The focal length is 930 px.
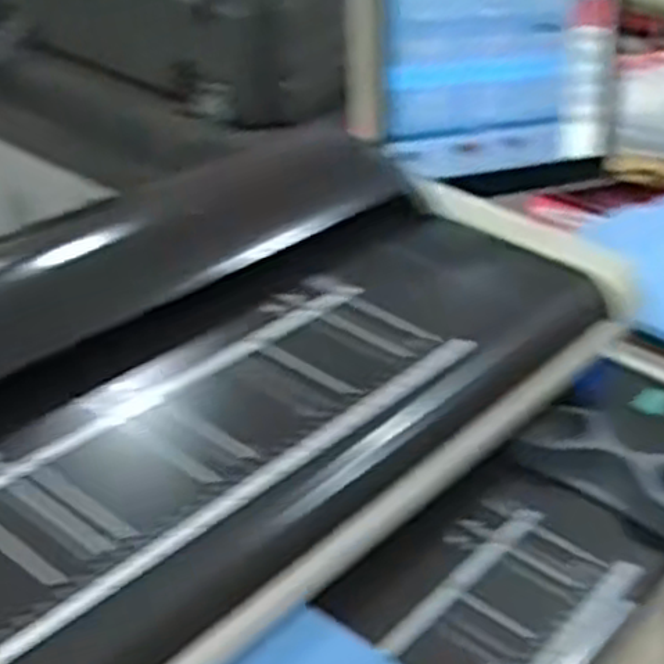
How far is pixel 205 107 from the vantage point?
1.398 metres

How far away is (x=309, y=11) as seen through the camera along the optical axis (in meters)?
1.257

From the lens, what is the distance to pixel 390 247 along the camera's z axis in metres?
0.663

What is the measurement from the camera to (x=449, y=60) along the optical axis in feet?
2.933

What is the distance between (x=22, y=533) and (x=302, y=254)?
32.4 cm

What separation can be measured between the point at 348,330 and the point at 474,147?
42.6cm

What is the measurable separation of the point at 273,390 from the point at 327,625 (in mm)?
128

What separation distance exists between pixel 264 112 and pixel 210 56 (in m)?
0.113

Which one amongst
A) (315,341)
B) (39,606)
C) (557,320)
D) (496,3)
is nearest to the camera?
(39,606)

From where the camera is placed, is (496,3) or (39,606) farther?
(496,3)

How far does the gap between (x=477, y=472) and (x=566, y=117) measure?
20.48 inches

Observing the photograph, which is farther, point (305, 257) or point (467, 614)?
point (305, 257)

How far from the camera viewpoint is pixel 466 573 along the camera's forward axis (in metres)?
0.513

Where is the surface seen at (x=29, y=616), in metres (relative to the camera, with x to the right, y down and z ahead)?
(-0.119, 0.111, 0.352)

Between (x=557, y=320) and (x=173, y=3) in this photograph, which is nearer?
(x=557, y=320)

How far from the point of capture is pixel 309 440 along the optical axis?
46.3cm

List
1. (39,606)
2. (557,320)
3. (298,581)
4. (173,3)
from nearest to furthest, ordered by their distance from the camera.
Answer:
(39,606), (298,581), (557,320), (173,3)

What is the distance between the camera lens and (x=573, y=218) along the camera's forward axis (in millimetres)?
1273

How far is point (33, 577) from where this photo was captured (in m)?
0.369

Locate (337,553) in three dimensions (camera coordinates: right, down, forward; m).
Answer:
(0.003, 0.117, 0.482)

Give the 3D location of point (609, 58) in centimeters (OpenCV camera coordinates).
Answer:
(27.1, -26.1, 98.0)

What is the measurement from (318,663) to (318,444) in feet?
0.359

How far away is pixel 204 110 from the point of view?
4.594ft
